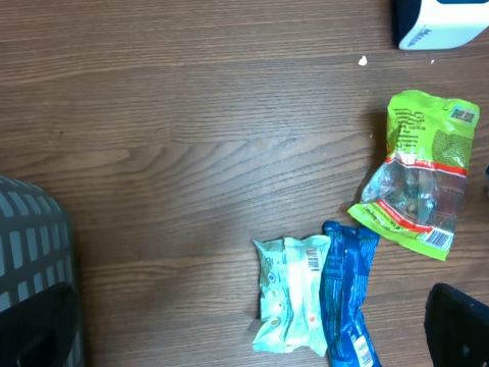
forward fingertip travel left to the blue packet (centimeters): 21.2
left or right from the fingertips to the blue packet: right
